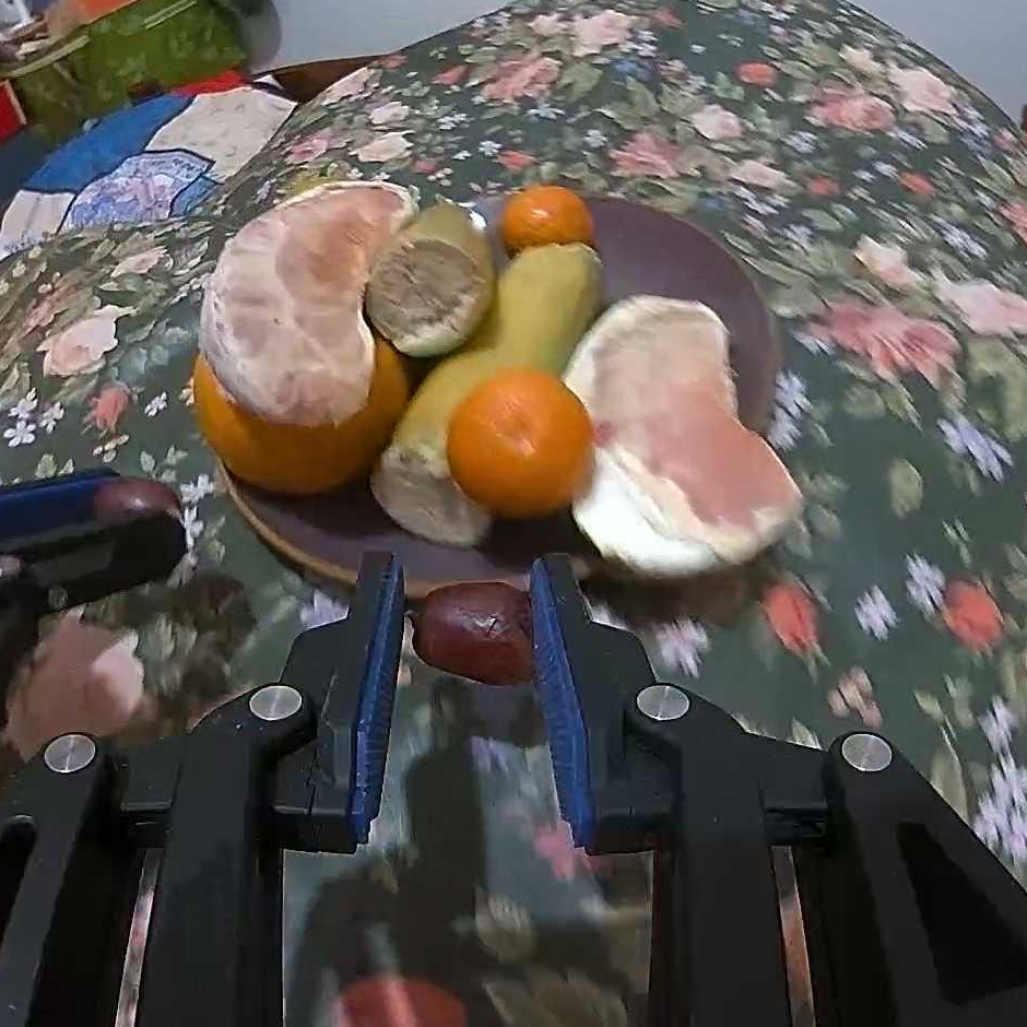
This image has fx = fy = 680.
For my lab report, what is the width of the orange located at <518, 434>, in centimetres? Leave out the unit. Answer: 3.3
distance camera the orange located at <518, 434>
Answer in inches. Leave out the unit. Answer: 5.8
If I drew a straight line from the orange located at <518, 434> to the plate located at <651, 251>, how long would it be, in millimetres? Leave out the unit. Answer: 134
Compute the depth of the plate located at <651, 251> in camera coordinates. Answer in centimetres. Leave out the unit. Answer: 24.7
